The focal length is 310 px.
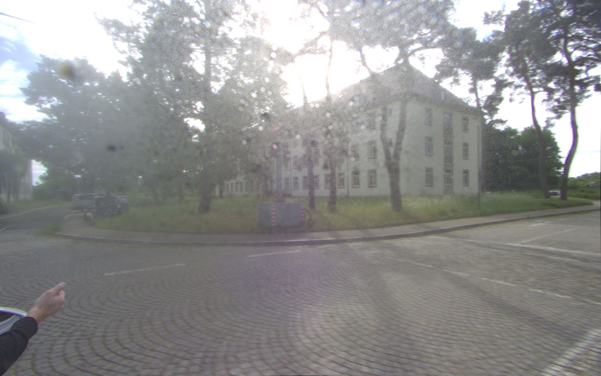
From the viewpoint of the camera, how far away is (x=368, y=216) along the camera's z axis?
14444 mm

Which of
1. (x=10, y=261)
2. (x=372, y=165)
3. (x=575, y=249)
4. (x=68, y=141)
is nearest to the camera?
(x=10, y=261)

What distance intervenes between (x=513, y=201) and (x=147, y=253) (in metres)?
23.7

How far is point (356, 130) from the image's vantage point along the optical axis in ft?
136

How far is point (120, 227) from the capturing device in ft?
43.9

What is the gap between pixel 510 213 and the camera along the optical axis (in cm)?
1910

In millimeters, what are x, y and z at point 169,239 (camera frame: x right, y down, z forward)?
(-4511, 1509, 10560)

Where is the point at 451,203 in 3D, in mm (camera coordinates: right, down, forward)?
(8602, 552, 17594)

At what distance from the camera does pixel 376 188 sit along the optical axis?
126 feet

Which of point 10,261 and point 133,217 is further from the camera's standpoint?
point 133,217

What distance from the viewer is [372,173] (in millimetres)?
40676

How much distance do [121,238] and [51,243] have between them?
215 centimetres

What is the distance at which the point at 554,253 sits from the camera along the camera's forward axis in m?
7.46

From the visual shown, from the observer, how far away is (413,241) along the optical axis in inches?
400

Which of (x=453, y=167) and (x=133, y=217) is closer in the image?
(x=133, y=217)

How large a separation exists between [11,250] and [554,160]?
89.4 metres

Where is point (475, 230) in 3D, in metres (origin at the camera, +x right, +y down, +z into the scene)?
(7.03, 1.43, 12.34)

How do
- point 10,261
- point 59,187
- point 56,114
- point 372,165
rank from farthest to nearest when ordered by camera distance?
point 59,187 > point 372,165 > point 56,114 > point 10,261

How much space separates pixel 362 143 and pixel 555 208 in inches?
847

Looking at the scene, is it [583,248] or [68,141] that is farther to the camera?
[68,141]

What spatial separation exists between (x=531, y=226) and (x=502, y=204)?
803 cm

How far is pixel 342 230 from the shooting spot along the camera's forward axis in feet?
39.5

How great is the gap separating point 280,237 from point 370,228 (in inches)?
156
